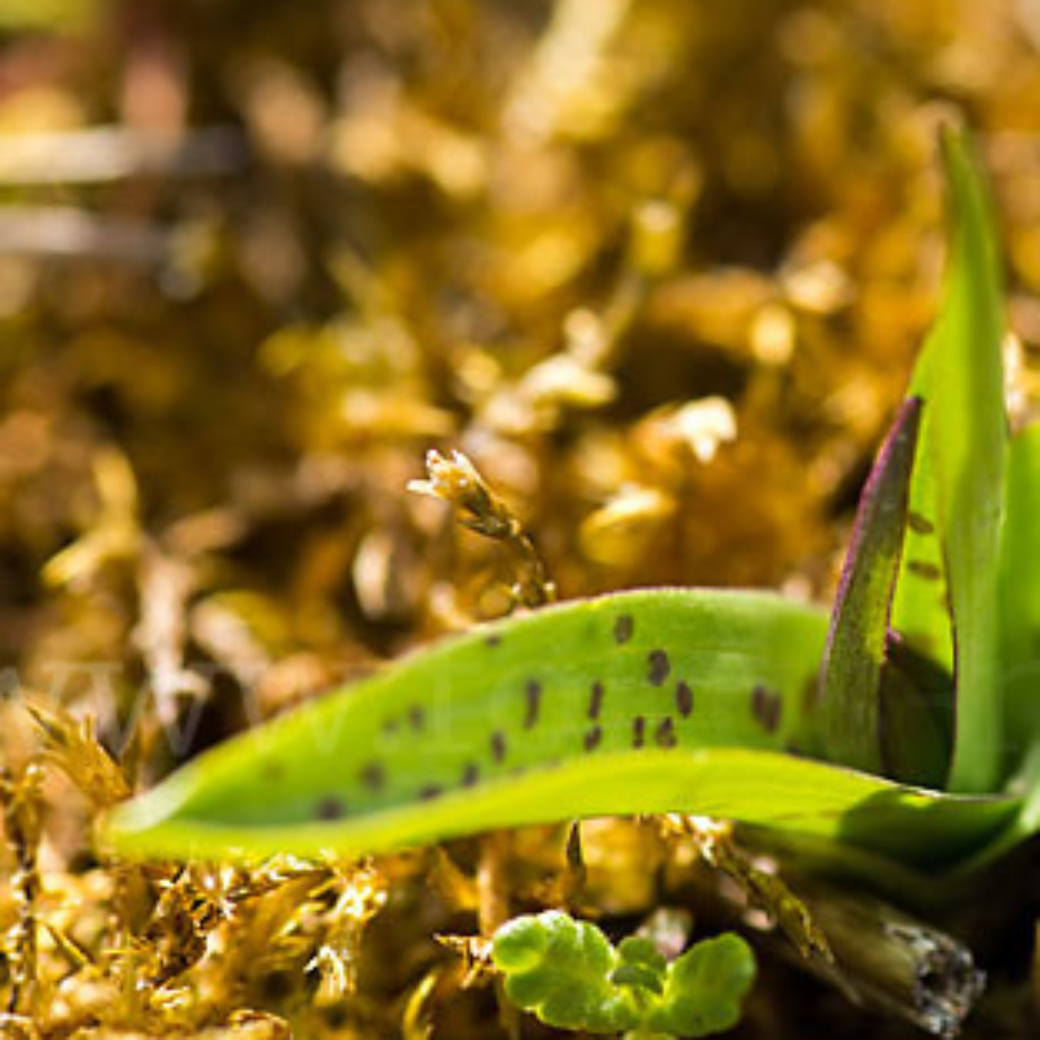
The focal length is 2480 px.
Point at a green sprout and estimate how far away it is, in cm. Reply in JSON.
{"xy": [948, 588], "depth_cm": 13.6}
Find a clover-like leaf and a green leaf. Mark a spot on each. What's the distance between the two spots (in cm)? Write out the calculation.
Clover-like leaf: at (565, 975), depth ~ 13.7 cm
Green leaf: at (555, 745), depth ~ 13.1 cm
Gap in the image plane ~ 1.3 cm
Depth gap = 13.7 - 13.1 = 0.6 cm
Total distance = sqrt(gap in the image plane**2 + depth gap**2) = sqrt(1.3**2 + 0.6**2) = 1.4 cm
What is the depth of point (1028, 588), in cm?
15.1
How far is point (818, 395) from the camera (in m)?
0.182
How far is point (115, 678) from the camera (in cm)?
17.6
